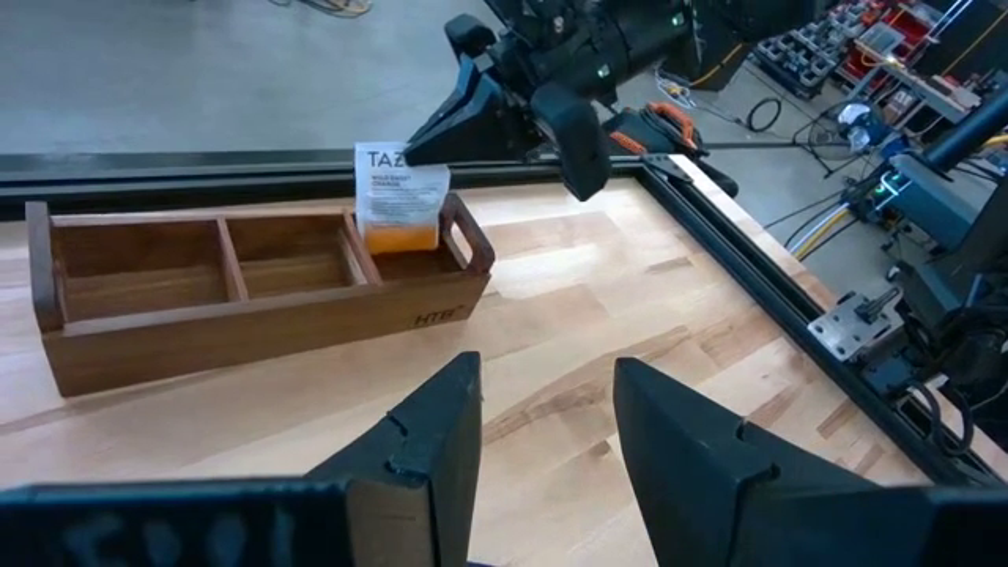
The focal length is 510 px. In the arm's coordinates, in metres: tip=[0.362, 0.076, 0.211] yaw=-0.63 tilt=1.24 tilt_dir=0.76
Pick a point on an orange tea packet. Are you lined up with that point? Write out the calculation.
Orange tea packet: at (402, 202)
Going straight down, the gripper lands: below the image
Gap right in the image ≈ -0.027 m
Gap up in the image ≈ 0.234 m
Image right, in the arm's axes = (cos(yaw), sin(yaw)) = (cos(-0.63), sin(-0.63)) = (0.808, -0.589)
Image up, in the arm's axes = (-sin(yaw), cos(yaw)) = (0.589, 0.808)
Move = gap right × image right + gap up × image up = -0.027 × (0.808, -0.589) + 0.234 × (0.589, 0.808) = (0.116, 0.205) m
New position = tip + move = (0.362, 0.076) + (0.116, 0.205) = (0.478, 0.281) m
Distance to move = √(0.116² + 0.205²) = 0.236 m
Lined up (within 0.02 m)? 0.236 ≥ 0.02, so no
